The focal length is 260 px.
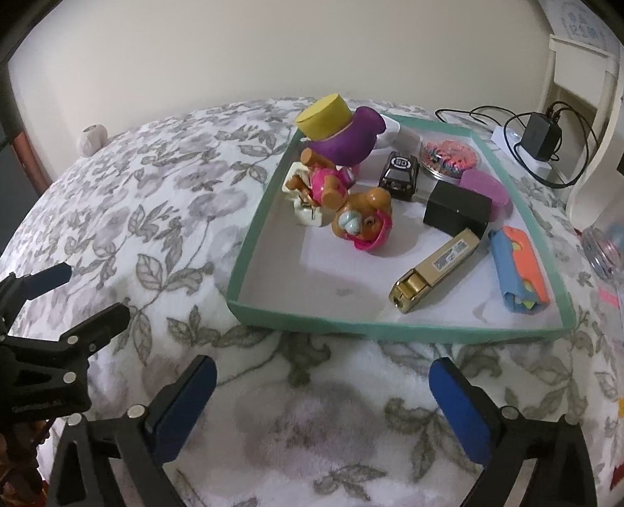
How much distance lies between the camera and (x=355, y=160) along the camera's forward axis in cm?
20.7

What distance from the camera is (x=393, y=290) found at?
0.477 ft

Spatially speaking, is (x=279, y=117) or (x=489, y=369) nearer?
(x=489, y=369)

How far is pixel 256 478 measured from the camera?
0.092 metres

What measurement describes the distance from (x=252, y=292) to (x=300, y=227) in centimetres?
6.6

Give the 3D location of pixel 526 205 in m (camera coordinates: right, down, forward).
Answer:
(0.193, -0.050, 0.169)

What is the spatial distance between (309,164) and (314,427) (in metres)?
0.154

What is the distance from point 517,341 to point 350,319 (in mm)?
121

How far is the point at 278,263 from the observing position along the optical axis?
17.8 cm

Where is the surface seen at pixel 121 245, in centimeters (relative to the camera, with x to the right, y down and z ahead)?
(-20.2, -1.4, 21.7)

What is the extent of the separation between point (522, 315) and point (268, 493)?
20.0 cm

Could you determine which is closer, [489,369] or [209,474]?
[209,474]

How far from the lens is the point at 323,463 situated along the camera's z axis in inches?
3.81

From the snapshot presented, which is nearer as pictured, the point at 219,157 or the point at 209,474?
the point at 209,474

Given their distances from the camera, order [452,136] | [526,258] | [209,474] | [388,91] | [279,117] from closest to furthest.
[209,474], [526,258], [452,136], [279,117], [388,91]

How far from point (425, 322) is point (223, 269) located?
0.145 m

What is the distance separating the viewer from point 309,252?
0.182m

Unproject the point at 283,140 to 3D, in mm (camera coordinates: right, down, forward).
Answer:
(-37, -149, 310)

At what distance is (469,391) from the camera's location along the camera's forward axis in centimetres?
6.8

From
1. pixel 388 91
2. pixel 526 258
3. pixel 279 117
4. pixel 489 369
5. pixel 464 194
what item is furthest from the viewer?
pixel 388 91

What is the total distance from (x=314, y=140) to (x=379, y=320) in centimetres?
15.6

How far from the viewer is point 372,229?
16.3cm

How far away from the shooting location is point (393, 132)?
24.3 cm
